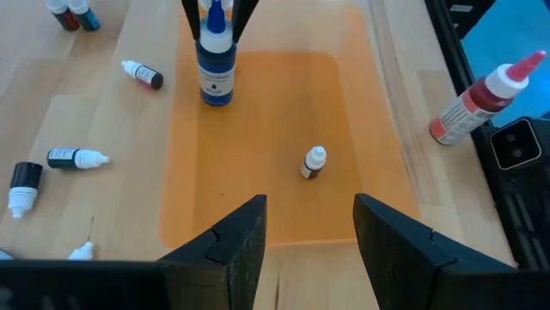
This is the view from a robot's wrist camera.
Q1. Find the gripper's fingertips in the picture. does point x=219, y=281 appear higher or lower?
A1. lower

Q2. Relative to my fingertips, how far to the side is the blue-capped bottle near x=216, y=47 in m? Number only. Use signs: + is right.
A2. -0.061

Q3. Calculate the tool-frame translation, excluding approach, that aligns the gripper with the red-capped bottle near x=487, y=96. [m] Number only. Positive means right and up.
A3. [0.180, 0.023]

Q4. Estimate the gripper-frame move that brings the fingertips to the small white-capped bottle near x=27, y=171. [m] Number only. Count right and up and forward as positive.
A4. [-0.229, -0.038, 0.124]

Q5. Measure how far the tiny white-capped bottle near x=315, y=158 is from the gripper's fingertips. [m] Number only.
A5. 0.141

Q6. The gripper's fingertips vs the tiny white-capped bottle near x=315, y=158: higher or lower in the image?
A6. lower

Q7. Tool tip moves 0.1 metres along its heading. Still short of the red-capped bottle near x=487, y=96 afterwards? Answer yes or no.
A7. yes

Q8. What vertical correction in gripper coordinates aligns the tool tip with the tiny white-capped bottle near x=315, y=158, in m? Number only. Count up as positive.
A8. -0.029

